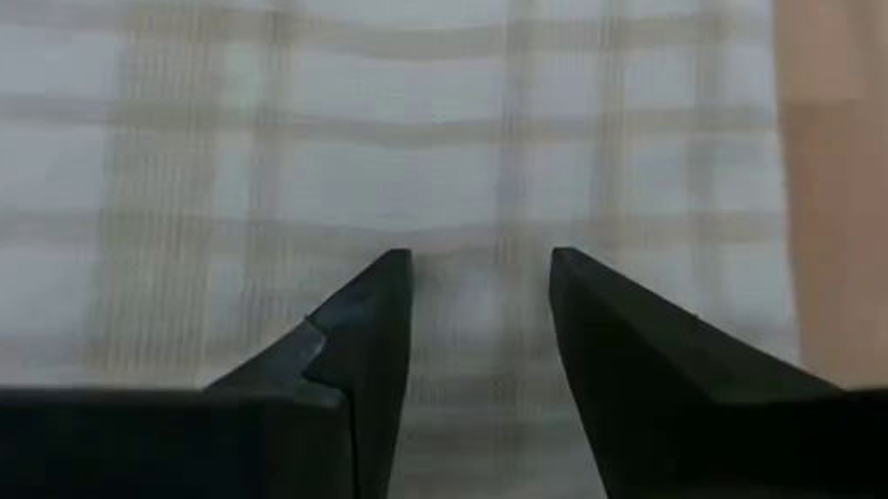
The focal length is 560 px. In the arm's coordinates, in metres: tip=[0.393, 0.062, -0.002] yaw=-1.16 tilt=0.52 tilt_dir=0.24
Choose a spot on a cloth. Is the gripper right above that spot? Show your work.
Cloth: at (242, 78)
Going straight down, the gripper lands at: (480, 284)
Gap right in the image ≈ -0.047 m
Gap up in the image ≈ 0.039 m
Image right, in the arm's axes = (cos(yaw), sin(yaw)) = (cos(-1.16), sin(-1.16)) = (0.399, -0.917)
Image up, in the arm's axes = (-sin(yaw), cos(yaw)) = (0.917, 0.399)
Move = gap right × image right + gap up × image up = -0.047 × (0.399, -0.917) + 0.039 × (0.917, 0.399) = (0.017, 0.059) m
New position = tip + move = (0.393, 0.062) + (0.017, 0.059) = (0.410, 0.121) m
Length of the move = √(0.017² + 0.059²) = 0.061 m
Lined up (within 0.02 m)? 0.061 ≥ 0.02, so no
